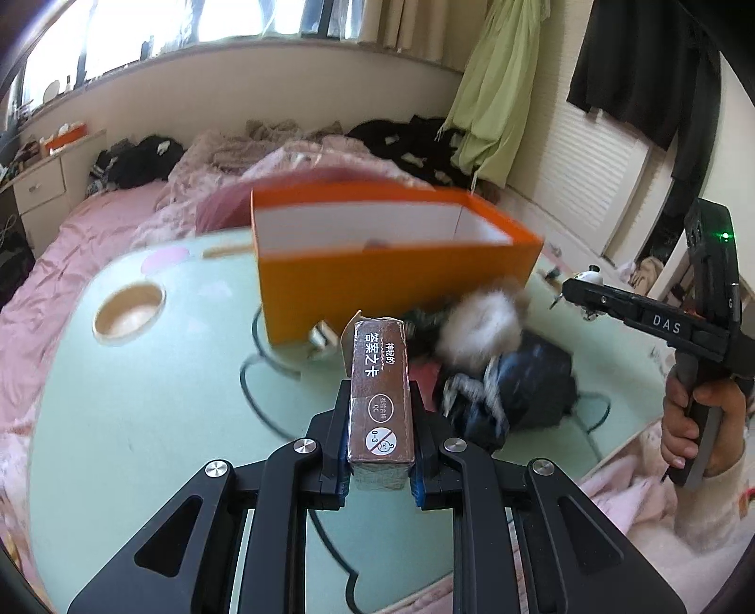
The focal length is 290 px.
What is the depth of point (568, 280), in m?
0.196
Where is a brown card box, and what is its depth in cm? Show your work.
Location: (381, 378)
Opposite edges: (349, 404), (410, 402)
Size in pixels = √((410 − 349)² + (404 − 402)²) = 61 px
True size ≈ 1.8 cm
Distance from the camera = focal length × true size / size in pixels = 290 × 1.8 / 61 = 8.6 cm
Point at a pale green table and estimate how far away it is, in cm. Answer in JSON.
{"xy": [142, 402], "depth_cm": 13.2}
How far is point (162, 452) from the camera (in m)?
0.114
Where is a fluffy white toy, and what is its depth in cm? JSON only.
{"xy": [482, 326], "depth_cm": 16.6}
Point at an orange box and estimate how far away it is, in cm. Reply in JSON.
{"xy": [397, 279], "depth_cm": 18.7}
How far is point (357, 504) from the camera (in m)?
0.119
